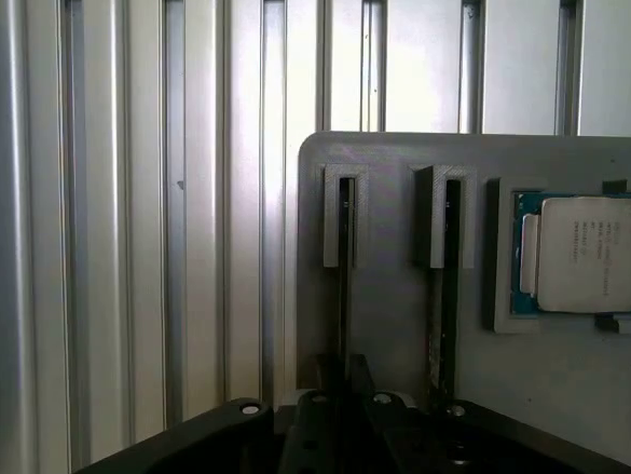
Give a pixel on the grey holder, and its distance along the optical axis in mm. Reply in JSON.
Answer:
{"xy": [395, 298], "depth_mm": 165}

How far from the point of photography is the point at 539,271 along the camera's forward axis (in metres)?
0.154

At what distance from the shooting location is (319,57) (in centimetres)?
16.9

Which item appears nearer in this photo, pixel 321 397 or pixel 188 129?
pixel 321 397

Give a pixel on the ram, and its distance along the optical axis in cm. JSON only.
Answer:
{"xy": [344, 287], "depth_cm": 14.8}

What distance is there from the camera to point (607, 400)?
6.73 inches

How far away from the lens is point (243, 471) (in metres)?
0.097

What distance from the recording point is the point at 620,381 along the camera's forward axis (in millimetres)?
171

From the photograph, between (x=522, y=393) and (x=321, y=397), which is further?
(x=522, y=393)

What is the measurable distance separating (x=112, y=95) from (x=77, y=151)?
27 mm

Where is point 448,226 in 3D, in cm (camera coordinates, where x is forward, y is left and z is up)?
(14.6, -4.5, 0.4)

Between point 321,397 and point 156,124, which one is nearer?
point 321,397

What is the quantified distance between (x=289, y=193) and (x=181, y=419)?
10.4 centimetres

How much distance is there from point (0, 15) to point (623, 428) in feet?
0.977

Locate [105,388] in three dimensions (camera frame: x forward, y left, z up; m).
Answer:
(0.172, 0.087, -0.062)

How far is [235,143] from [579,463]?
0.146 meters

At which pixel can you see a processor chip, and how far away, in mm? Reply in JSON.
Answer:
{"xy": [583, 254], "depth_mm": 153}

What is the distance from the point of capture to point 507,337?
6.62 inches

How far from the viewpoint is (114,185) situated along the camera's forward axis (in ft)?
0.551

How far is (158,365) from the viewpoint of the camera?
173mm
